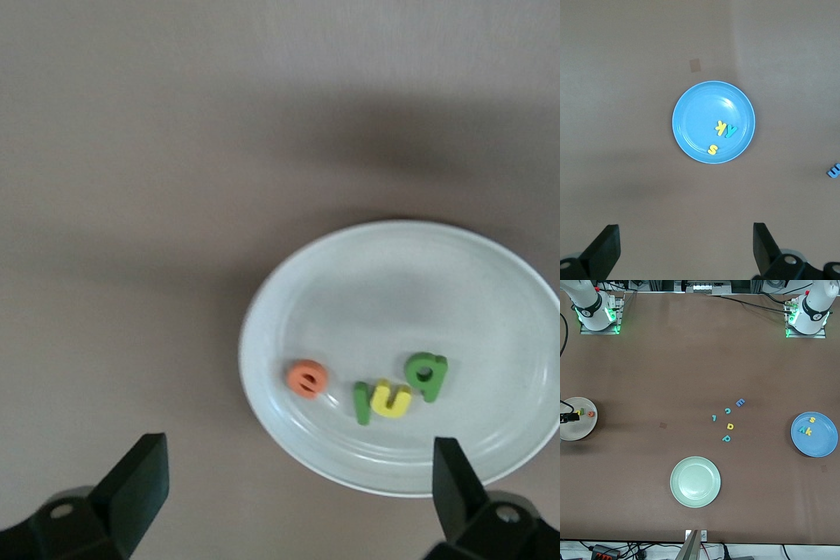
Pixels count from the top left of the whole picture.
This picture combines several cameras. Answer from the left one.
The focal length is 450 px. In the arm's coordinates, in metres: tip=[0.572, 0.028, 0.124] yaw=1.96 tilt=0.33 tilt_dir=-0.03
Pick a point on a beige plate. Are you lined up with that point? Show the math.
Beige plate: pixel (425, 304)
Where the gripper would land: (342, 297)
Error right in the image ≈ 0.050 m
Error up in the image ≈ -0.001 m
Image right, in the arm's axes = (cos(yaw), sin(yaw)) = (cos(1.96), sin(1.96)) = (-0.379, 0.925)
Image up, in the arm's axes = (-sin(yaw), cos(yaw)) = (-0.925, -0.379)
Move = error right * image right + error up * image up = 0.050 * (-0.379, 0.925) + (-0.001) * (-0.925, -0.379) = (-0.018, 0.047) m
New position = tip + move = (0.572, 0.028) + (-0.018, 0.047) = (0.554, 0.075) m
Length of the move = sqrt((-0.018)^2 + 0.047^2) = 0.050 m
Lined up (within 0.02 m)? 0.050 >= 0.02, so no
